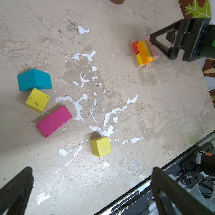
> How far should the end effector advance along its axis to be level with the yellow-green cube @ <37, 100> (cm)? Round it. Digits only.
13
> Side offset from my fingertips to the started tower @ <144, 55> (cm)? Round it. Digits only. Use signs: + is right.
14
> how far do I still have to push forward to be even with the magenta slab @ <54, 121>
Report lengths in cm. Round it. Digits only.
13
